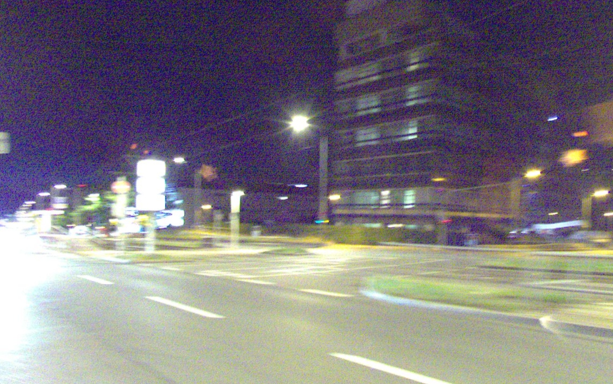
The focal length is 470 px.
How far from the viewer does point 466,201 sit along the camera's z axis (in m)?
55.3

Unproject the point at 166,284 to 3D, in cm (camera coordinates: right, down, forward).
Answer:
(-370, 238, 1242)

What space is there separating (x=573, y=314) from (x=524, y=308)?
0.68m

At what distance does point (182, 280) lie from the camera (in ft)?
43.4

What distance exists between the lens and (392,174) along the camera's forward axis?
180 feet

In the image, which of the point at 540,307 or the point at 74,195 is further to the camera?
the point at 74,195

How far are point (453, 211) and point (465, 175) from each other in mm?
4678

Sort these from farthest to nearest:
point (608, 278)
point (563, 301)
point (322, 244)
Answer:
point (322, 244), point (608, 278), point (563, 301)

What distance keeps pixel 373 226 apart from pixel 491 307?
5179 cm

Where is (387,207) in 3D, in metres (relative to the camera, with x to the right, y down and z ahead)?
(9.43, 1.70, 54.08)

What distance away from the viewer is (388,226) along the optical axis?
57.3 m

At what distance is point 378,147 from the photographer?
56886mm

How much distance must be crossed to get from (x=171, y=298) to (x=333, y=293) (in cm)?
343

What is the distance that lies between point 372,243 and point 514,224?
55.1ft

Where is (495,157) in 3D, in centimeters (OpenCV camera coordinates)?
(2365, -416, 5799)

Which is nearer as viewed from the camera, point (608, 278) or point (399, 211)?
point (608, 278)

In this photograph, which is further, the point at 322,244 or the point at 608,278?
the point at 322,244

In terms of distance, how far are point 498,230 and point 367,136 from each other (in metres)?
19.2

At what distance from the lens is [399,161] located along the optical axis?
5409 centimetres

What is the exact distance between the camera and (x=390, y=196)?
54907mm

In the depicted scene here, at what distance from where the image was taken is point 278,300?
9.18 meters

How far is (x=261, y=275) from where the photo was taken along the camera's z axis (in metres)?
15.1

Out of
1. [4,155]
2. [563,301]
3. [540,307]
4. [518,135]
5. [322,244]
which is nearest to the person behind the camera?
[540,307]
